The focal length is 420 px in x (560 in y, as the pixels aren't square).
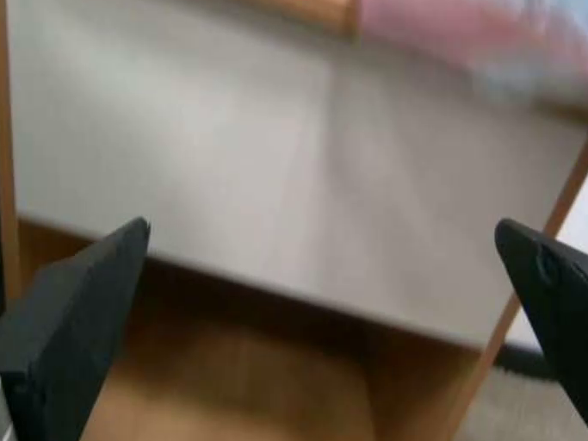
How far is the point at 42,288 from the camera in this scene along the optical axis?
0.090 meters

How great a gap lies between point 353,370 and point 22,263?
0.416m

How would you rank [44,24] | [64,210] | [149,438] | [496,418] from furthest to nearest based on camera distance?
[496,418]
[149,438]
[64,210]
[44,24]

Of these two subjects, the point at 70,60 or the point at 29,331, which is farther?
the point at 70,60

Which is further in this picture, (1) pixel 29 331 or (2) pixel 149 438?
(2) pixel 149 438

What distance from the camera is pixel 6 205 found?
28.6 centimetres

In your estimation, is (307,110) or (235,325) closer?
(307,110)

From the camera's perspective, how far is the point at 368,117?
259 millimetres

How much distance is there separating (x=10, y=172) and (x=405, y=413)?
0.402 metres

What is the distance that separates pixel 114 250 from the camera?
10.5cm

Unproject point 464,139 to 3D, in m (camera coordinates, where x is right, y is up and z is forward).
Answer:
(0.106, 0.038, 0.264)

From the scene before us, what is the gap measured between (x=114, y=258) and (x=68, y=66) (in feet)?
0.603

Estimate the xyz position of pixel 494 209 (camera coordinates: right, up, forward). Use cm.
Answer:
(13.4, 0.5, 28.5)

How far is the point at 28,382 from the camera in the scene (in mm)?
71

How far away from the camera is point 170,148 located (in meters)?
0.266

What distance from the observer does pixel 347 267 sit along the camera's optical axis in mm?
304

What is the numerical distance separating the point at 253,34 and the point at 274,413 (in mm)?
364

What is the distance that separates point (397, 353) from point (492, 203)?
0.254m

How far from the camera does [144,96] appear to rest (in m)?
0.253

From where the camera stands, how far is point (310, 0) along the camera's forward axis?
224 millimetres

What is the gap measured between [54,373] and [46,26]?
214mm

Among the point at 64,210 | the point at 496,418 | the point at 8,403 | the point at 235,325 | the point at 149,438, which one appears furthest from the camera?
the point at 496,418

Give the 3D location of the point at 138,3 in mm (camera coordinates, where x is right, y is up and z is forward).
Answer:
(-87, 91, 232)
